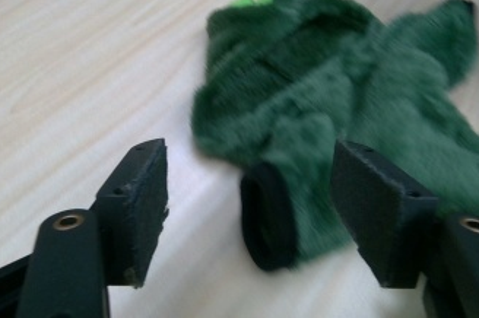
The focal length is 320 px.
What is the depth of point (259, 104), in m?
0.18
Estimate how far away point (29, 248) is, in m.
0.15
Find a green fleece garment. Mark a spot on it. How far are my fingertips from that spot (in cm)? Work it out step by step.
Where the fingertips would meet: at (249, 164), depth: about 11.4 cm
Green fleece garment: at (351, 105), depth: about 16.1 cm
Forward = object depth - fingertip depth = 16.1 - 11.4 = 4.7 cm
Right of the fingertips: about 5.6 cm
Down from the fingertips: about -2.6 cm
Total distance = sqrt(forward^2 + right^2 + down^2) = sqrt(4.7^2 + 5.6^2 + (-2.6)^2) = 7.8 cm
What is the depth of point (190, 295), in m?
0.15
